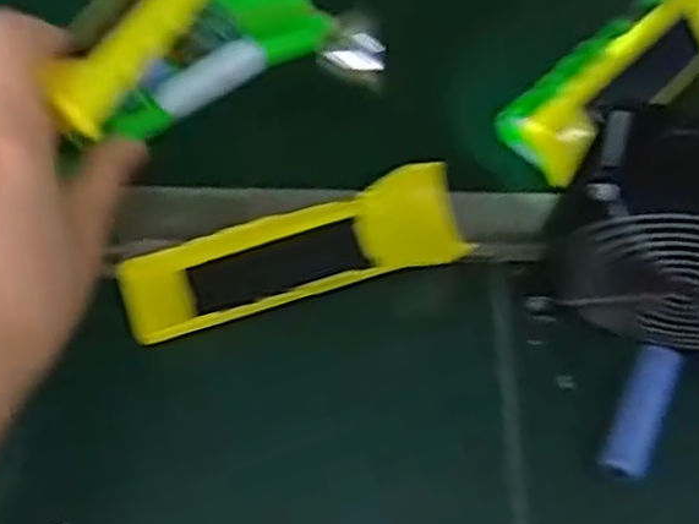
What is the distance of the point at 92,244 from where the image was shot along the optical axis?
34.6 cm

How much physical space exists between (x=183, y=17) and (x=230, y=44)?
0.023 meters

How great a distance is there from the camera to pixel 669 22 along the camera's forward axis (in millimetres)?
474

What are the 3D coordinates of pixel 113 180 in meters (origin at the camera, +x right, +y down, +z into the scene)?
(-0.100, -0.034, 0.368)

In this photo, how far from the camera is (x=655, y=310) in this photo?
0.398 meters

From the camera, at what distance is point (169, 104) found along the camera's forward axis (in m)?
0.383

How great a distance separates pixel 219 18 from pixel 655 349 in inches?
9.91

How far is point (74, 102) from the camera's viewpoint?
34.2cm

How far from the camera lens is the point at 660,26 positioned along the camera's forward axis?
471mm

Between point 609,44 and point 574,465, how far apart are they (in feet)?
0.728

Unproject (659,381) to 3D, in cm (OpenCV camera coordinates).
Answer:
(14.7, 5.7, 40.8)

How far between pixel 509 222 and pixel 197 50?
6.91 inches

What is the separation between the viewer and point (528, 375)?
0.423m

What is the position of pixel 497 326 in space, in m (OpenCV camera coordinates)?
(0.072, 0.032, 0.418)

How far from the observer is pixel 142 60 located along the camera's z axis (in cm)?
36.9

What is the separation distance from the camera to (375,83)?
41.6cm
